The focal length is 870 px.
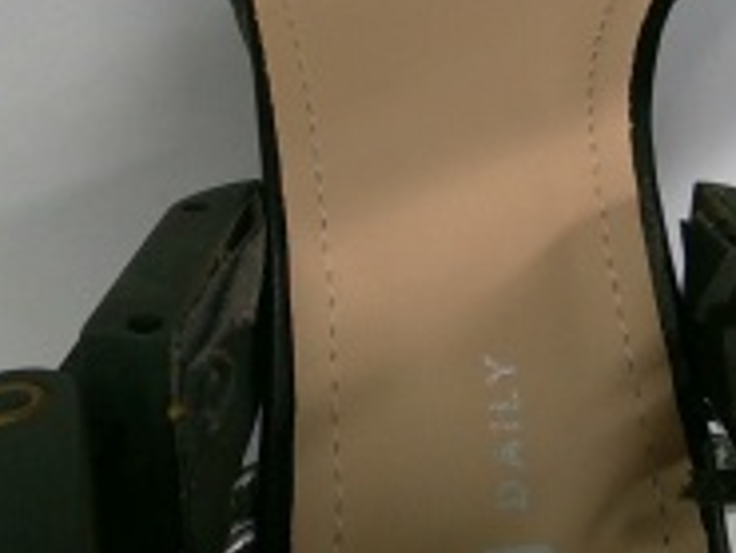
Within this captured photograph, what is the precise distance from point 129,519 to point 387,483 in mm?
23

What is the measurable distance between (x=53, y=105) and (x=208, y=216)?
6.1 centimetres

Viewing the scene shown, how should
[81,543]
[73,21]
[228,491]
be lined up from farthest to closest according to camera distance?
[73,21]
[228,491]
[81,543]

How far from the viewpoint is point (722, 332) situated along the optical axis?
0.09 metres

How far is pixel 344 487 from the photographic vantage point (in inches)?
3.26

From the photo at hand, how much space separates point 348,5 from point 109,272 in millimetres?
68

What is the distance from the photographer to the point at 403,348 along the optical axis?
3.35 inches

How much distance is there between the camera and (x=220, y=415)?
79 mm

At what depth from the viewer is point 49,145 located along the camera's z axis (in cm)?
13.7

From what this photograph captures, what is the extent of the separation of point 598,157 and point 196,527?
2.07 inches

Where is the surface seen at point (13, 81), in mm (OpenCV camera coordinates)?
(-56, -31, 136)

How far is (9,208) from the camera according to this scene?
137 mm

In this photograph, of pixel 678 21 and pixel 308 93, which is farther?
pixel 678 21

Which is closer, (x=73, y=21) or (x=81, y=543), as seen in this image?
(x=81, y=543)

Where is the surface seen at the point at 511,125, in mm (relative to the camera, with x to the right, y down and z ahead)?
(15, -16, 88)

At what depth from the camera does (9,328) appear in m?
0.14

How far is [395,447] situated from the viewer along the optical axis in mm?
83
